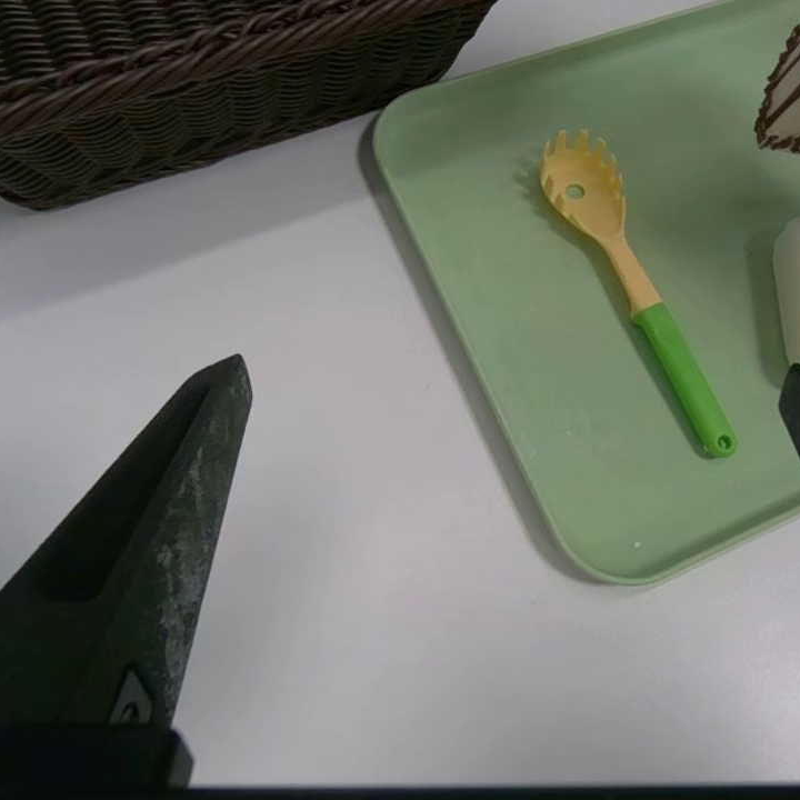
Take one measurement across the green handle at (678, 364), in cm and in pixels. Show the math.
Physical size ≈ 7.5 cm
Edge pixels: (647, 307), (728, 454)
Apparent size = √((728 − 647)² + (454 − 307)²) = 168 px
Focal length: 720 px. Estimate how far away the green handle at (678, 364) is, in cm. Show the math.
Distance from the camera = focal length × physical size / apparent size = 720 × 7.5 / 168 = 32.1 cm
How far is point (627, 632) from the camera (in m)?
0.297
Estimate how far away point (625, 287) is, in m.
0.335
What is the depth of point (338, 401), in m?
0.322
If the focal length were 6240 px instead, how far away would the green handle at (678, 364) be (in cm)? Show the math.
Distance from the camera = focal length × physical size / apparent size = 6240 × 7.5 / 168 = 278.6 cm
